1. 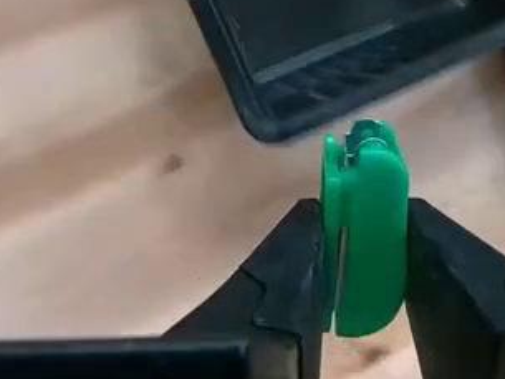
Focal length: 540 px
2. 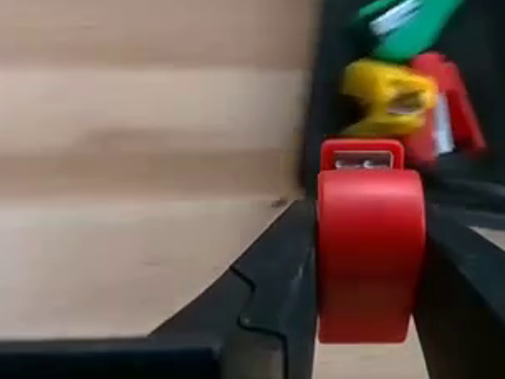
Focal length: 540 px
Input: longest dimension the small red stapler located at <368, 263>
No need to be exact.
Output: About 4 centimetres
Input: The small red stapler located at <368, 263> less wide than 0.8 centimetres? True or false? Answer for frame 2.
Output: False
